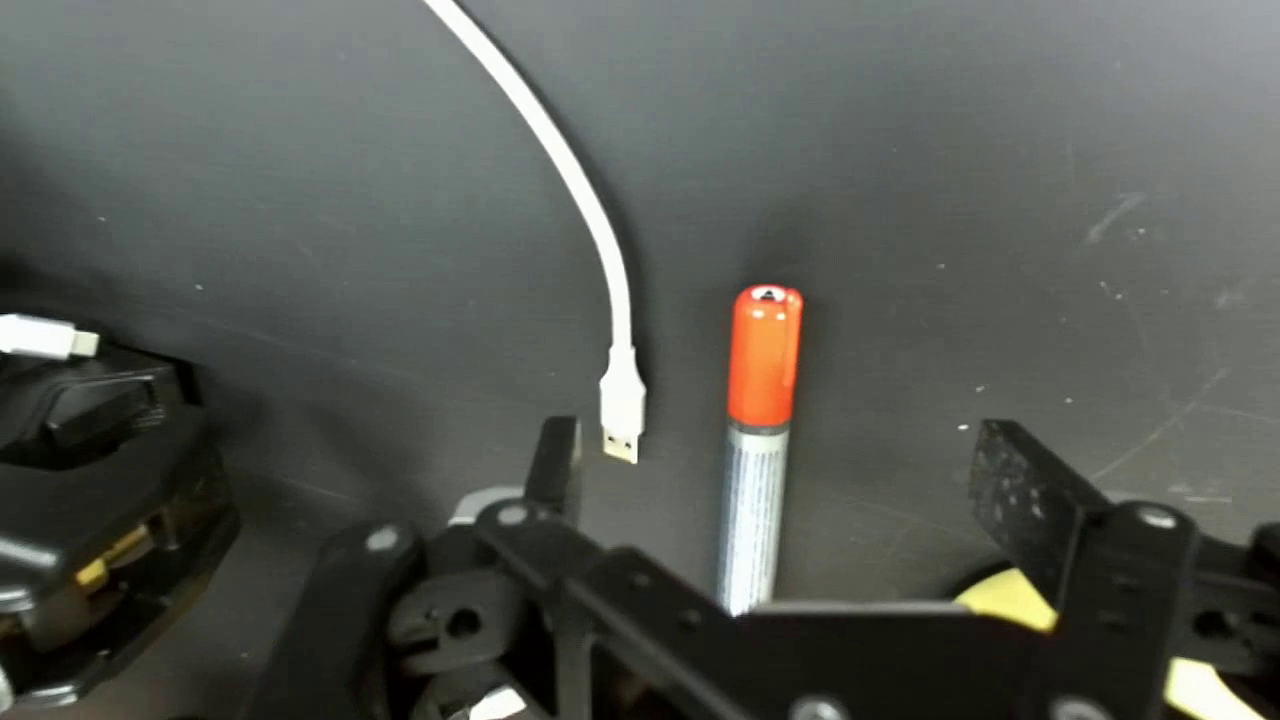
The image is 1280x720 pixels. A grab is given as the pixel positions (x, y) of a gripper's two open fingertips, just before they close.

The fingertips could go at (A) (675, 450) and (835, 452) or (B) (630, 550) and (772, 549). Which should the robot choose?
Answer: A

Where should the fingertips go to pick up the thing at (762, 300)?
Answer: [[691, 445], [823, 456]]

